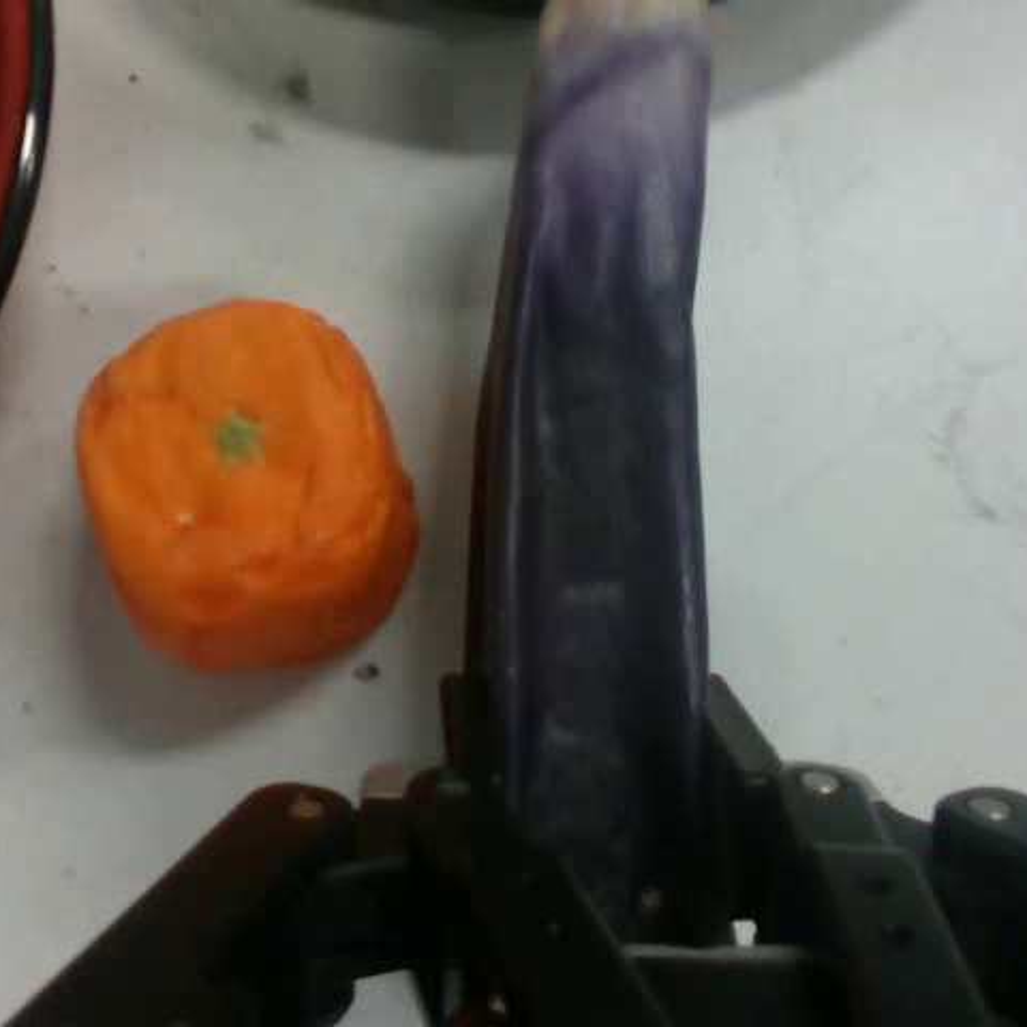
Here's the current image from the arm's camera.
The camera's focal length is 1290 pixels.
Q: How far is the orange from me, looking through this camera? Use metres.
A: 0.197
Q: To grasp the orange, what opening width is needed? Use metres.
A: 0.049
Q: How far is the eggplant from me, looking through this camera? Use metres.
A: 0.177
